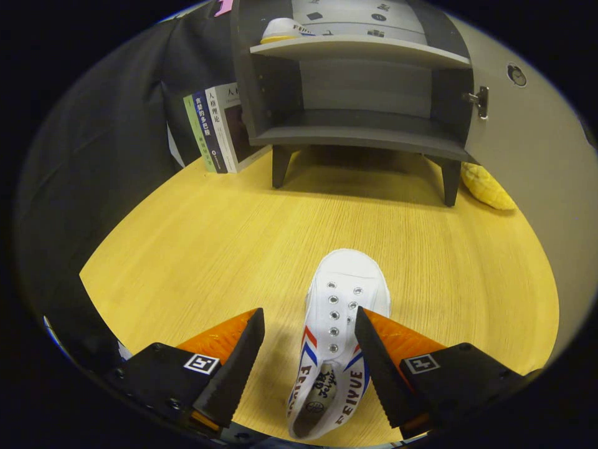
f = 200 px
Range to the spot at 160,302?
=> 223 mm
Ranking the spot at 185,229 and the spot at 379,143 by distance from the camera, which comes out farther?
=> the spot at 185,229
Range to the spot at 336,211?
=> 288 mm
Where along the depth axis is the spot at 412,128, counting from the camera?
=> 271 mm
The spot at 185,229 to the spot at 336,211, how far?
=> 260 mm
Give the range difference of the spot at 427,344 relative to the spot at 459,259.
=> -119 mm
